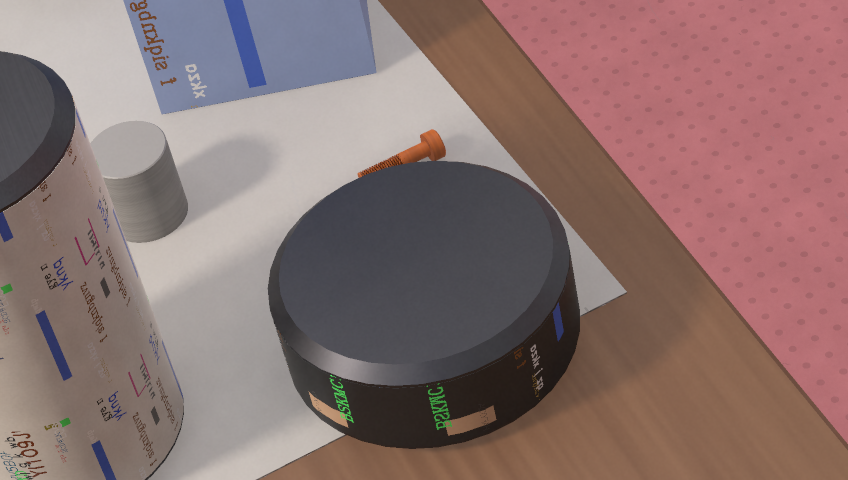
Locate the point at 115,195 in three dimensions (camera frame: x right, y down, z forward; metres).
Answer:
(-0.094, -0.013, 0.671)

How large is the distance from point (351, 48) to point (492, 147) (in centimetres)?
6.0

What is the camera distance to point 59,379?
0.572m

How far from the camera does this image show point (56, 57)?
0.756 m

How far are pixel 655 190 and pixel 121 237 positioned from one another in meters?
1.204

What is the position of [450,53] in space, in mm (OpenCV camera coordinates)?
(9, -61, 725)

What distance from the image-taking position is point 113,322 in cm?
57.7

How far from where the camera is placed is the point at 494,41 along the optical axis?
72.5 centimetres

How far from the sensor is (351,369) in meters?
0.591

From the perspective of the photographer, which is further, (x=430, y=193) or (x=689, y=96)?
(x=689, y=96)

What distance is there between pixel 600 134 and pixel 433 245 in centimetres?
120.8

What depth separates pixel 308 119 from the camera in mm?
713

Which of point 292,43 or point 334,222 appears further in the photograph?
point 292,43

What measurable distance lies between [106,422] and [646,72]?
4.284 feet

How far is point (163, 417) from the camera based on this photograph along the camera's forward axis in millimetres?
611

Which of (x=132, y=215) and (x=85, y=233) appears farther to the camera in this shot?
(x=132, y=215)

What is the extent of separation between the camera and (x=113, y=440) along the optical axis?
1.955 feet

